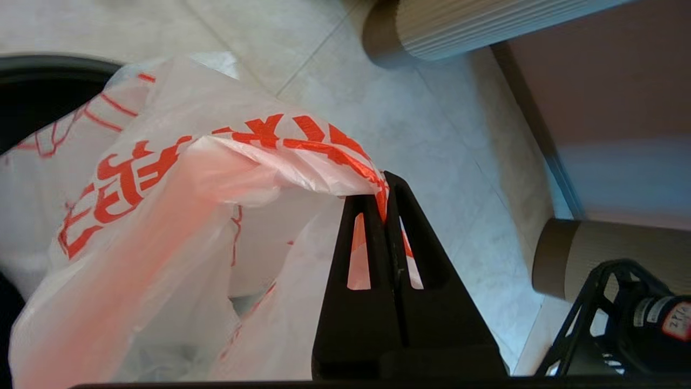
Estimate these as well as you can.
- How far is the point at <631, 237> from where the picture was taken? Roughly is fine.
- 88 centimetres
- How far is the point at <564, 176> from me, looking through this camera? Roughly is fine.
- 102 centimetres
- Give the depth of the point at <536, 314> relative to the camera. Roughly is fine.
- 103 centimetres
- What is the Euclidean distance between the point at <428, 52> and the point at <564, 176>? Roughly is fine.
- 70 centimetres
